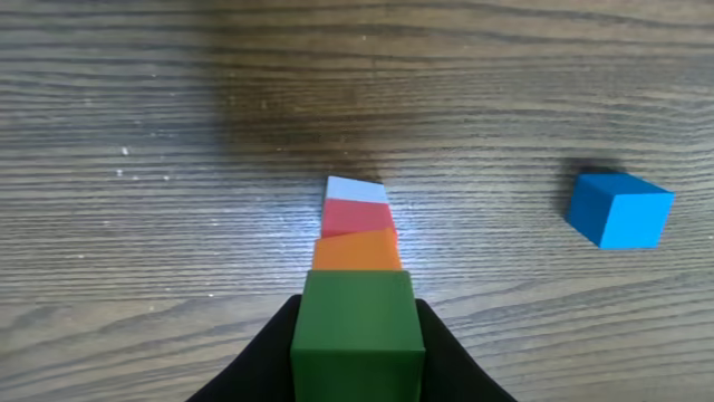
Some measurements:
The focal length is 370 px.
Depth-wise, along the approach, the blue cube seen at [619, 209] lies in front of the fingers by 0.061m.
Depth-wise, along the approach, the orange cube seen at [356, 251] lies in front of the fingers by 0.017m.
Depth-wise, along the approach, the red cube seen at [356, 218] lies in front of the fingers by 0.039m.
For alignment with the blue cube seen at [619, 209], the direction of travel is right.
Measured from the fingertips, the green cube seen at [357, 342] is 0.028m away.
